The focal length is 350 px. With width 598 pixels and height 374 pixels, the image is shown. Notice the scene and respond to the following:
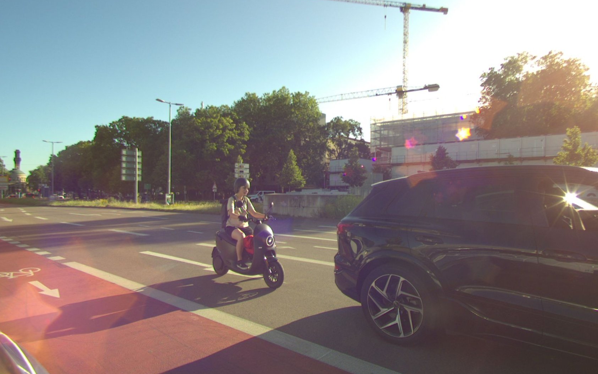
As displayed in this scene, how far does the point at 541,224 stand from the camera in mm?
2618

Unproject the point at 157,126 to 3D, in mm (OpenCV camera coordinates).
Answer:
(-31221, -13021, 78554)

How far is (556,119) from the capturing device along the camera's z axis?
52127 mm

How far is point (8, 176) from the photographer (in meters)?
70.1

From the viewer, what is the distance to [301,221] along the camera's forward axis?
16512mm

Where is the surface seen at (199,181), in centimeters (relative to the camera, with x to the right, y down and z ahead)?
(-1728, -95, 6154)

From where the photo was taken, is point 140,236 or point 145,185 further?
point 145,185

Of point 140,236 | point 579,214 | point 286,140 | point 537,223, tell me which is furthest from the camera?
point 286,140

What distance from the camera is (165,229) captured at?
14.4 metres

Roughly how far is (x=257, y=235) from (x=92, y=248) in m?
6.15

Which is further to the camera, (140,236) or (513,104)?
(513,104)

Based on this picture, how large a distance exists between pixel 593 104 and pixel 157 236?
179 feet

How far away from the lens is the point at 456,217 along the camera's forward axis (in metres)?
3.04

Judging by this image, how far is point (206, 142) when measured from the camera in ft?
195

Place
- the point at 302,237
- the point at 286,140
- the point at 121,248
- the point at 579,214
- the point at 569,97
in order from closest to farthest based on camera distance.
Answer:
the point at 579,214, the point at 121,248, the point at 302,237, the point at 569,97, the point at 286,140

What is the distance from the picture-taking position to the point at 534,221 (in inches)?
110

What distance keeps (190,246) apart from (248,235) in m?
4.43

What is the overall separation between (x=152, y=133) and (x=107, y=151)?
1307 centimetres

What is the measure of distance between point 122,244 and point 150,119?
75.4 m

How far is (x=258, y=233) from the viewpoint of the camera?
5304 mm

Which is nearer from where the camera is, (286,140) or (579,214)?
(579,214)

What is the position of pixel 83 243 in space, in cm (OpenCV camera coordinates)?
(-626, 161, 1045)

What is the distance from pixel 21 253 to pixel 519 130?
5494 cm
